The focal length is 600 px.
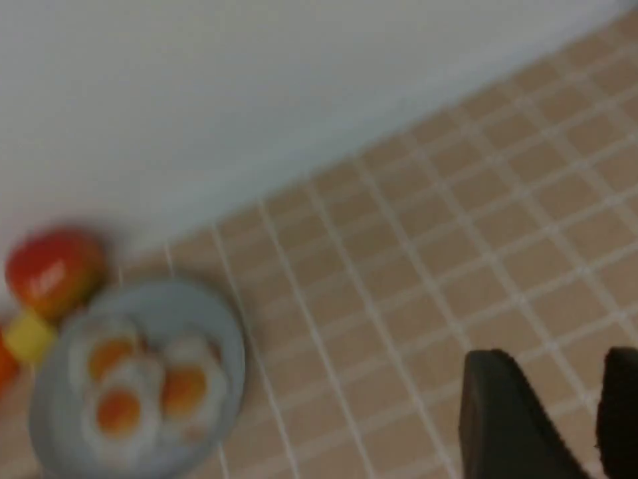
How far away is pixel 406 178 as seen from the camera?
0.51m

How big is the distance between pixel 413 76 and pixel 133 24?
0.24 metres

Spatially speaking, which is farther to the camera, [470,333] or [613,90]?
[613,90]

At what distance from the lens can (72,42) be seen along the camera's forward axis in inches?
16.36

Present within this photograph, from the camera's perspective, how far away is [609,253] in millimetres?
419

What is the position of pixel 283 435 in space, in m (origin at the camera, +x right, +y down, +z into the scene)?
(-0.025, 0.138, 0.424)

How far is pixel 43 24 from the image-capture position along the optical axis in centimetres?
40.1

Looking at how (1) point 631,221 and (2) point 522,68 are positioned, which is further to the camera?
(2) point 522,68

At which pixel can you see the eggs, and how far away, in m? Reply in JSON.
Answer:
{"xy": [141, 386], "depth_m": 0.466}

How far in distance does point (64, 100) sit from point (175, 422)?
251 millimetres

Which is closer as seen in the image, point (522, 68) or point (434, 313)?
point (434, 313)

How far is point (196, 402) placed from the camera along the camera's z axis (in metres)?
0.45

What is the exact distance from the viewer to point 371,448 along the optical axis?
401 millimetres

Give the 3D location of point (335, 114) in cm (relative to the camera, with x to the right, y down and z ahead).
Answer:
(1.5, -11.2, 54.6)

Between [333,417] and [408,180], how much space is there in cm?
20.4

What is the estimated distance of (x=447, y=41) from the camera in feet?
1.71

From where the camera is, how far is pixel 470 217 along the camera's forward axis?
0.47 metres

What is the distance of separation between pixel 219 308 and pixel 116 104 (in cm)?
17.6
